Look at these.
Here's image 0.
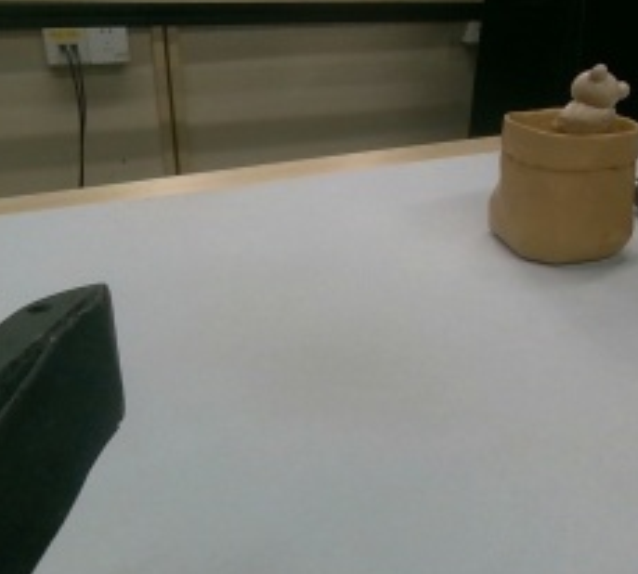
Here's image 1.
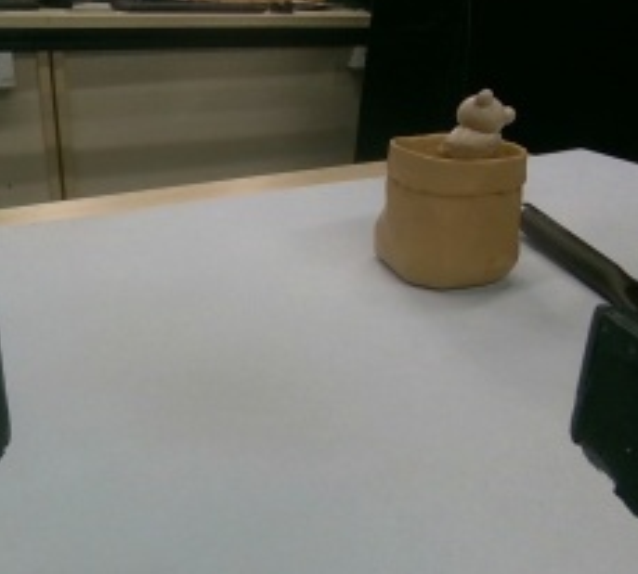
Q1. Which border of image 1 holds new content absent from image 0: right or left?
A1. right

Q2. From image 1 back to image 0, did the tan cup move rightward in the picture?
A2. yes

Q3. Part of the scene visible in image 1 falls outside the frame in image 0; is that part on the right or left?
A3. right

